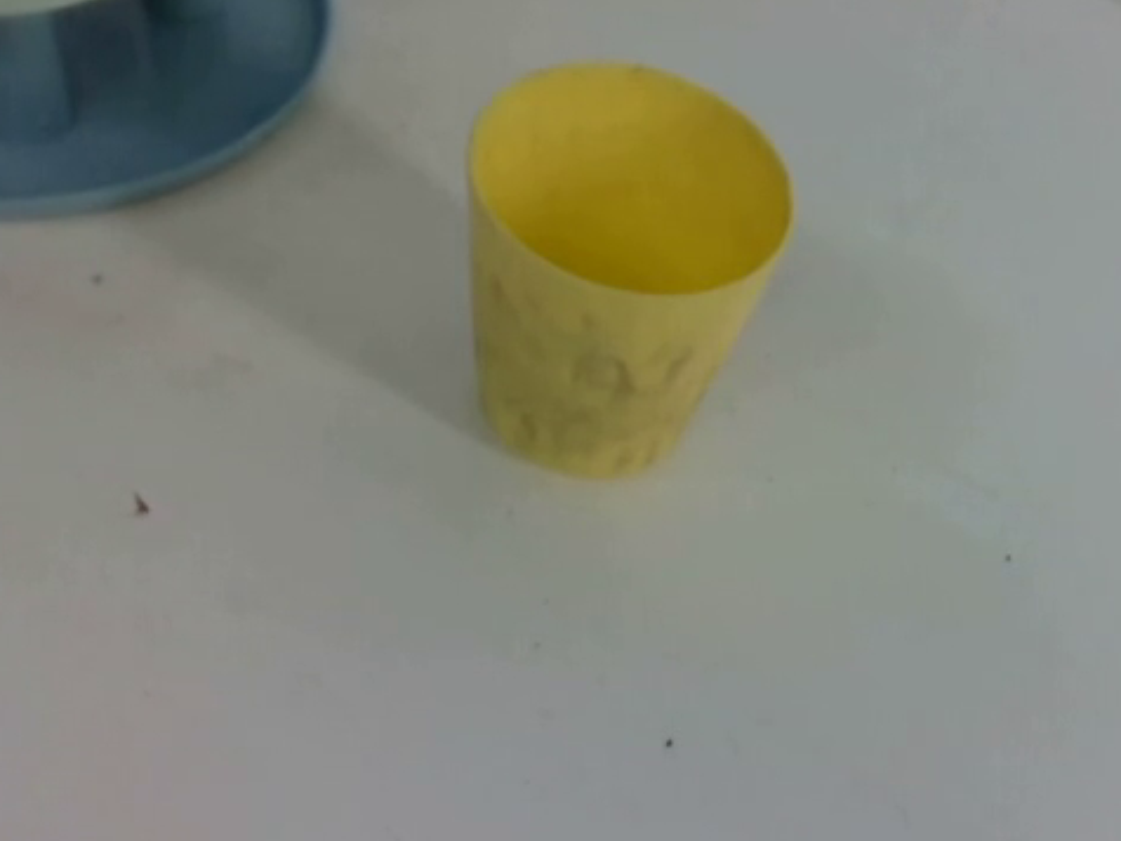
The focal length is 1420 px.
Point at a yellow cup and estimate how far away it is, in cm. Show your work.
Position in the image: (629, 199)
Edge pixels: (629, 67), (629, 472)
Size in the image = 472 - 67 = 405 px
True size ≈ 10.1 cm
Distance = focal length * true size / size in the image = 1420 * 10.1 / 405 = 35.4 cm
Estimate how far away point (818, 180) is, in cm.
47.0
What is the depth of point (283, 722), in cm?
32.4
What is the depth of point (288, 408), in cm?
37.2
